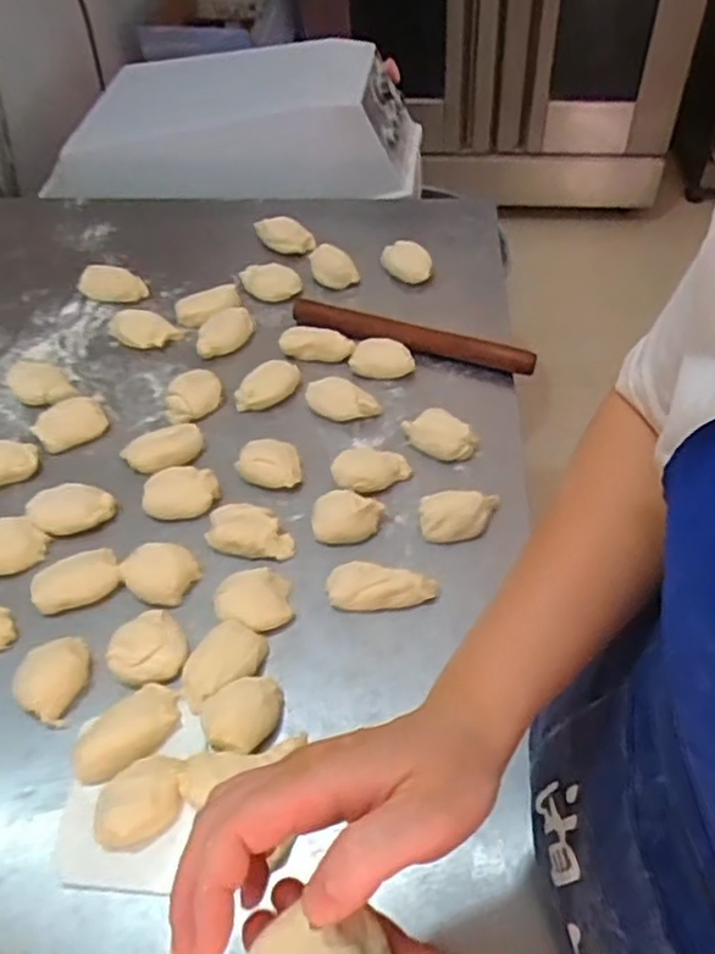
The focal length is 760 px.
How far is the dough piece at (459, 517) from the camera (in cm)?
68.2
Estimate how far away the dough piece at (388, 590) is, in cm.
63.1
